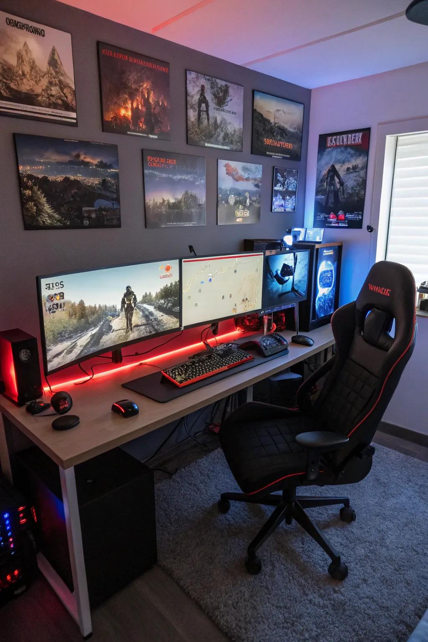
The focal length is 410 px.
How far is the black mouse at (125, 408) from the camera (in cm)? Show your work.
Edges: (111, 409), (138, 409)
Actual size ≈ 10.4 cm
Size in pixels = 138 - 111 = 27 px
Distance = focal length * actual size / size in pixels = 410 * 10.4 / 27 = 157.9 cm
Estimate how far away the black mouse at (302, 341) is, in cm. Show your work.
Edges: (291, 337), (314, 343)
Actual size ≈ 13.4 cm
Size in pixels = sqrt((314 - 291)^2 + (343 - 337)^2) = 24 px
Distance = focal length * actual size / size in pixels = 410 * 13.4 / 24 = 228.9 cm
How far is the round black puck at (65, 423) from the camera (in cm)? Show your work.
Edges: (51, 425), (79, 419)
Actual size ≈ 10.1 cm
Size in pixels = sqrt((79 - 51)^2 + (425 - 419)^2) = 29 px
Distance = focal length * actual size / size in pixels = 410 * 10.1 / 29 = 142.8 cm
